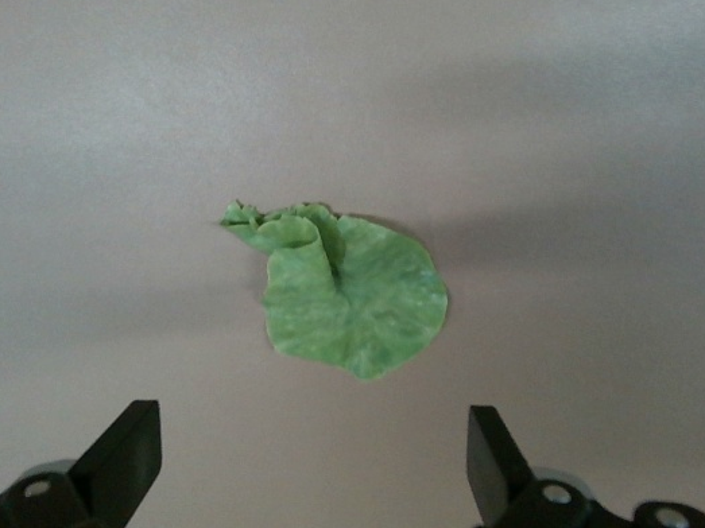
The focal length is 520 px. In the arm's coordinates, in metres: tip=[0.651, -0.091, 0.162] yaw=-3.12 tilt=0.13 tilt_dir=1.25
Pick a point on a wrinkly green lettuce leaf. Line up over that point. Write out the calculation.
Wrinkly green lettuce leaf: pixel (353, 301)
Where the gripper would land: (342, 279)
Offset right in the picture ≈ 0.007 m
Offset up in the picture ≈ -0.015 m
Picture right, in the arm's axes = (cos(yaw), sin(yaw)) = (cos(-3.12), sin(-3.12)) = (-1.000, -0.022)
Picture up, in the arm's axes = (-sin(yaw), cos(yaw)) = (0.022, -1.000)
Move = offset right × picture right + offset up × picture up = 0.007 × (-1.000, -0.022) + (-0.015) × (0.022, -1.000) = (-0.007, 0.015) m
New position = tip + move = (0.651, -0.091) + (-0.007, 0.015) = (0.644, -0.076) m
Distance to move = √((-0.007)² + 0.015²) = 0.017 m
Lined up to begin with (within 0.02 m)? 0.017 < 0.02, so yes
